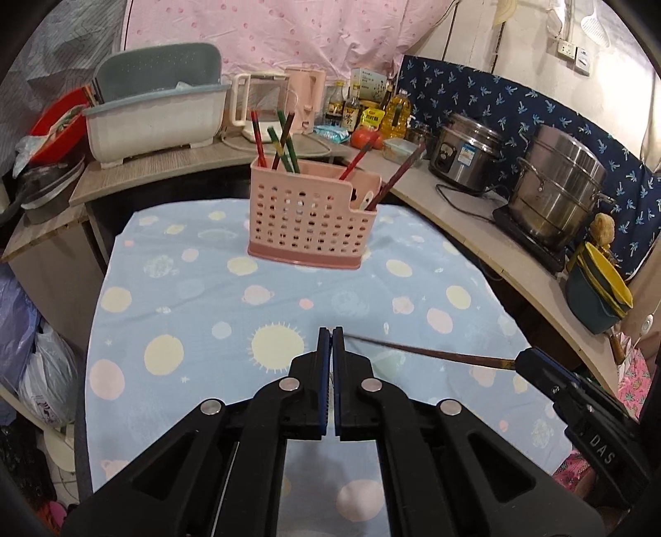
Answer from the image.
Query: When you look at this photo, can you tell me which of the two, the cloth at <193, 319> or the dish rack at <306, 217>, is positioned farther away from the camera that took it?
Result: That's the dish rack.
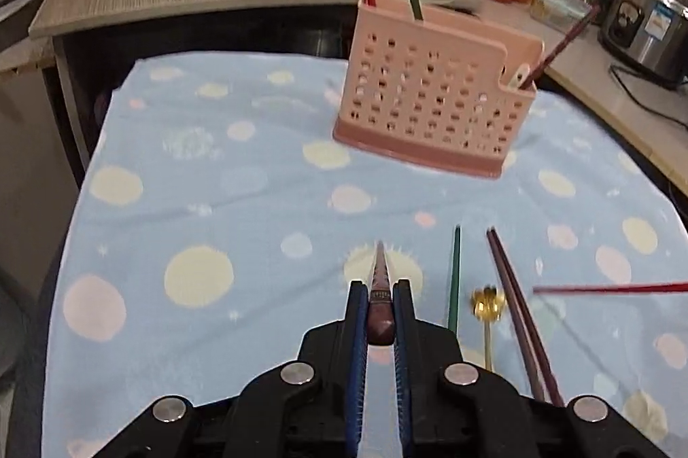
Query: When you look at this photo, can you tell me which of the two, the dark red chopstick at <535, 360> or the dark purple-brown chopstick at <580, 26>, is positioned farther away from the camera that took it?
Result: That's the dark purple-brown chopstick.
